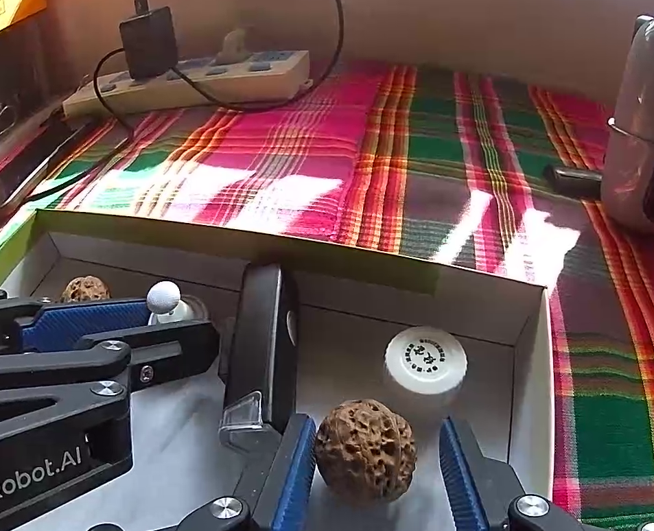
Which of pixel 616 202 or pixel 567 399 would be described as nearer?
pixel 567 399

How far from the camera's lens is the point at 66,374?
81 millimetres

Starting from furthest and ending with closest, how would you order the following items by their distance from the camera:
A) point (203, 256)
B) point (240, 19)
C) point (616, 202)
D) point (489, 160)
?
point (240, 19) > point (489, 160) > point (616, 202) > point (203, 256)

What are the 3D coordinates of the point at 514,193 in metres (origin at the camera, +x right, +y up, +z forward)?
(0.108, 0.045, 0.229)

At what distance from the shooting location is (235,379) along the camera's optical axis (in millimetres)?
120

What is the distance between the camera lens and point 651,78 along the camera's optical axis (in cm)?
14.9

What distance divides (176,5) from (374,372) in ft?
1.544

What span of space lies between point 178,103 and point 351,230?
0.242 metres

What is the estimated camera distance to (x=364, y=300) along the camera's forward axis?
15.6 cm

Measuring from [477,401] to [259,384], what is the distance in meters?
0.076

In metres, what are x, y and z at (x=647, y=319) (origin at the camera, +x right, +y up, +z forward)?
(0.151, -0.021, 0.157)

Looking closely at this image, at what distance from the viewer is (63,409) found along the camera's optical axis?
66 mm

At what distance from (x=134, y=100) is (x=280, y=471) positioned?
0.377m

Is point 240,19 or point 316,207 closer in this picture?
point 316,207

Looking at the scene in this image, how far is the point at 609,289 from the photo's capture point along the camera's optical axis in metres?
0.173

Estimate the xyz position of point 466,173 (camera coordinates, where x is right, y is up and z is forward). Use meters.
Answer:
(0.083, 0.058, 0.243)

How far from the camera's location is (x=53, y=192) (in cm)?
26.7

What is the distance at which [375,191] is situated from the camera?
0.750 feet

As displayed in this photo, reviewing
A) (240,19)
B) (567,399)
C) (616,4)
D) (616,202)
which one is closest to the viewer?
(567,399)

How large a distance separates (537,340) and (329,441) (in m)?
0.073

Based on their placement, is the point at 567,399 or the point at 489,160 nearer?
the point at 567,399

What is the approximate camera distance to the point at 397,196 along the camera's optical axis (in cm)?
22.5

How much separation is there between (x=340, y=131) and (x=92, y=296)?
19.8 cm
